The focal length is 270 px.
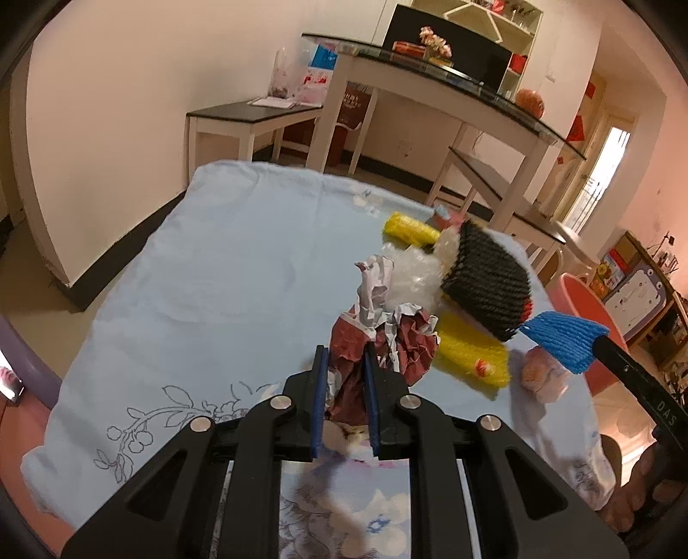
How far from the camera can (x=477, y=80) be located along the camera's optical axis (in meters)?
1.029

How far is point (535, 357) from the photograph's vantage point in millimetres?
193

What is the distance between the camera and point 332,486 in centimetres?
11.6

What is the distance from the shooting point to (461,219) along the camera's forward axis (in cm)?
32.6

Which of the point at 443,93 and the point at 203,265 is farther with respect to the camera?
the point at 443,93

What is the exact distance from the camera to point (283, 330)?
18.6cm

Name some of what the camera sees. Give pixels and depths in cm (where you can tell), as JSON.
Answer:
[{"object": "yellow foam net", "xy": [473, 354]}, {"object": "clear plastic bag", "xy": [413, 275]}, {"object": "light blue floral tablecloth", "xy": [223, 275], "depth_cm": 20.3}]

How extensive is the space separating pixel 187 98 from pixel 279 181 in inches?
31.70

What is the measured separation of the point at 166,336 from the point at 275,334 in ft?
0.264

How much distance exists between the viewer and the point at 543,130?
16.93 inches

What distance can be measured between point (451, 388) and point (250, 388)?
5.82 inches

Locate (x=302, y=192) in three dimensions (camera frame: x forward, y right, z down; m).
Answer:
(0.320, -0.055, -0.116)

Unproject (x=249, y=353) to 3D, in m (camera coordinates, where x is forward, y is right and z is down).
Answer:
(0.165, -0.064, 0.047)

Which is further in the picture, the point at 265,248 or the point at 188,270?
the point at 265,248

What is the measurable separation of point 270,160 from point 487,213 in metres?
1.691

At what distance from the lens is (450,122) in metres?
1.470

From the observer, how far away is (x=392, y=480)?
12.5 cm

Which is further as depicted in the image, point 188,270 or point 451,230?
point 451,230
